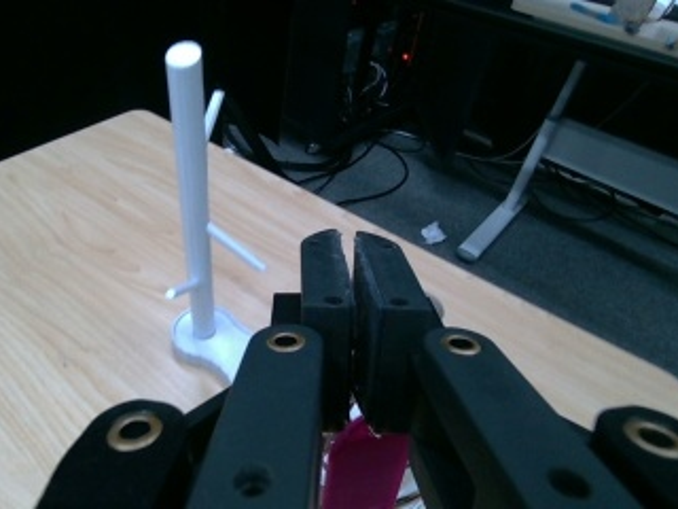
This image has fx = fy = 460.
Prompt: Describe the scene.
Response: A black two-fingered gripper reaches over a light wooden table, where a white stand with several pegs stands to the left. A magenta object is partly visible beneath the gripper. Behind the table are dark equipment with a small red light, loose cables on a grey carpet and a desk with a metal leg.

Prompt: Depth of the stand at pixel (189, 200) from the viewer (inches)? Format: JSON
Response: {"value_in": 12.0}

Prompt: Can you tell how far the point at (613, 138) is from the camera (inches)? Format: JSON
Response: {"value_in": 56.1}

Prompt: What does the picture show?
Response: It shows a black gripper over a light wooden table with a white pegged stand on it, with cables and office furniture in the background.

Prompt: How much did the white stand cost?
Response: The photo can't tell me that.

